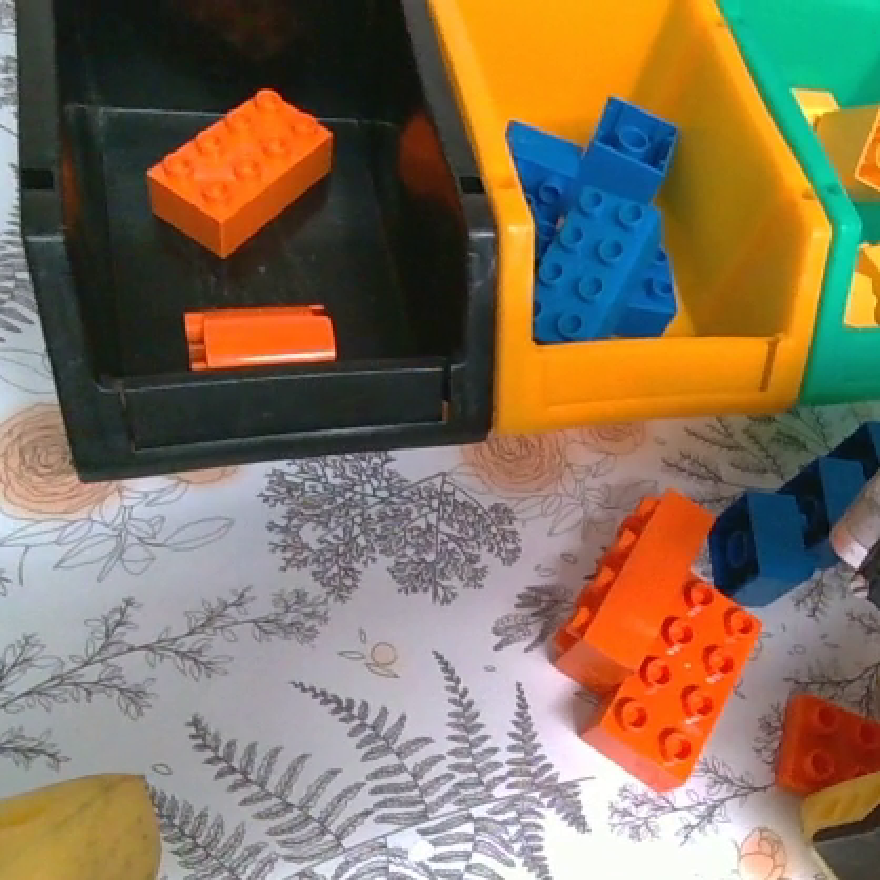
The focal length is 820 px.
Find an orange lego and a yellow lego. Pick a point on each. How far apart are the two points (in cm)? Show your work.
Orange lego: pixel (255, 158), depth ~ 29.3 cm
Yellow lego: pixel (872, 146), depth ~ 36.6 cm
Difference in the image plane ~ 25.4 cm
Depth difference = 36.6 - 29.3 = 7.3 cm
Straight-line distance = sqrt(difference in the image plane**2 + depth difference**2) = sqrt(25.4**2 + 7.3**2) = 26.4 cm
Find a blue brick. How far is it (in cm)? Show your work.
Location: (607, 243)
Edge pixels: (547, 248), (629, 292)
Size in the image = sqrt((629 - 547)**2 + (292 - 248)**2) = 93 px
Actual size ~ 3.4 cm
Depth = focal length * actual size / size in the image = 820 * 3.4 / 93 = 30.0 cm
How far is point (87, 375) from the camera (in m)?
0.210
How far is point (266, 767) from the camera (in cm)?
23.0
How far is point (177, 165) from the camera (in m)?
0.281
